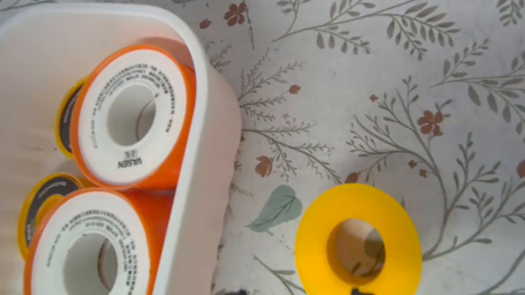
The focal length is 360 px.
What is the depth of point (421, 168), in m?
0.19
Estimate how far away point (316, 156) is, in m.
0.20
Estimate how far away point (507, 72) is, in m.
0.19
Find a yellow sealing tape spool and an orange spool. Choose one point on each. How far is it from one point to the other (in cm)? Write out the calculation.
Yellow sealing tape spool: pixel (344, 202), depth ≈ 17.0 cm
Orange spool: pixel (137, 94), depth ≈ 19.4 cm
Difference in the image plane ≈ 12.1 cm
Depth difference = 19.4 − 17.0 = 2.4 cm
Straight-line distance = √(difference in the image plane² + depth difference²) = √(12.1² + 2.4²) = 12.3 cm
